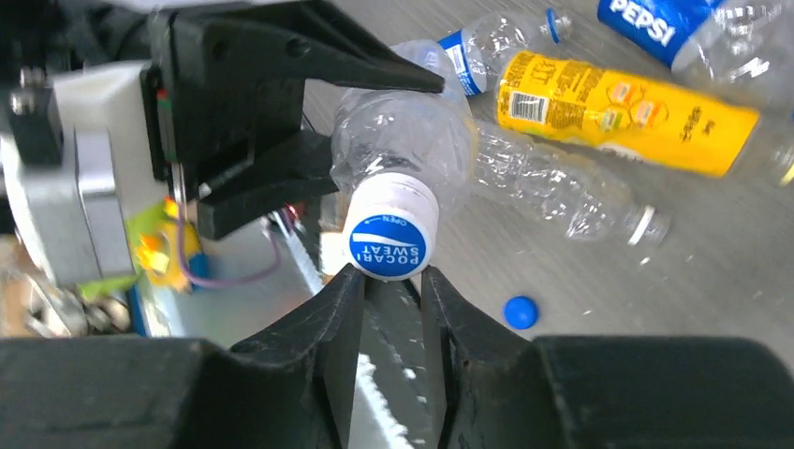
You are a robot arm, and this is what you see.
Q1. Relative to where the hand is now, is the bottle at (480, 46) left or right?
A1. Right

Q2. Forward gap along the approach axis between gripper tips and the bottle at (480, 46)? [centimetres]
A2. 28.0 centimetres

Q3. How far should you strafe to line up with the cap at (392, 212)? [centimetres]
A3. Right 0.1 centimetres

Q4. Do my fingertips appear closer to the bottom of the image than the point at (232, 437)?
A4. No

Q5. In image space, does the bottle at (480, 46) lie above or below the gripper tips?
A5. Above

